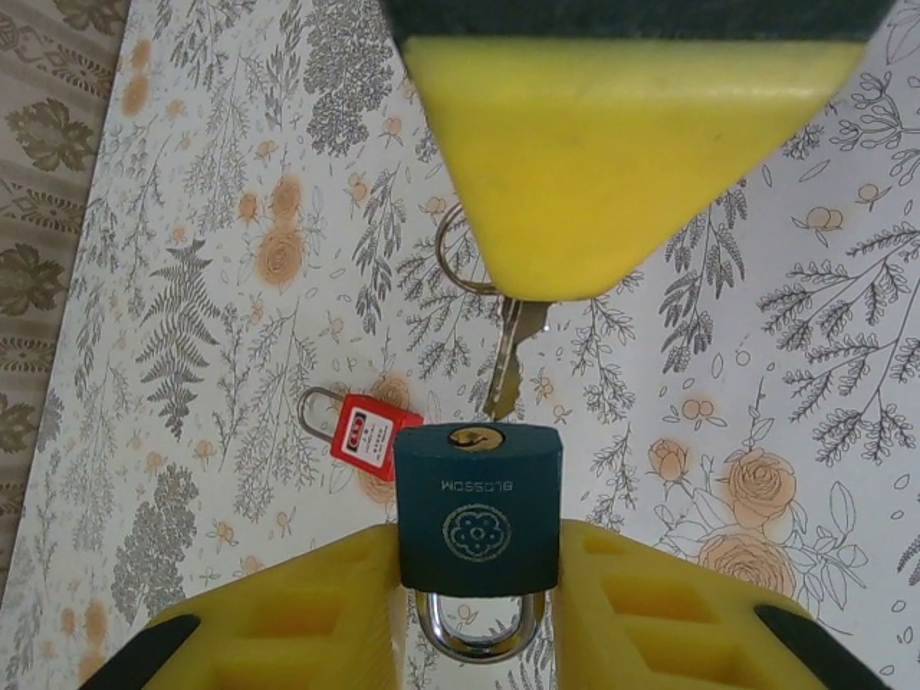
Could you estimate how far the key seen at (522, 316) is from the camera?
About 7.6 cm.
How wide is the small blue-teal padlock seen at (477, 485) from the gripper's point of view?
About 2.3 cm across.
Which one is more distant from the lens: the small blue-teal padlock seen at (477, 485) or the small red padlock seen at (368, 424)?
It would be the small red padlock.
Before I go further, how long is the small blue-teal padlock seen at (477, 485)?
I'd say 3.9 cm.
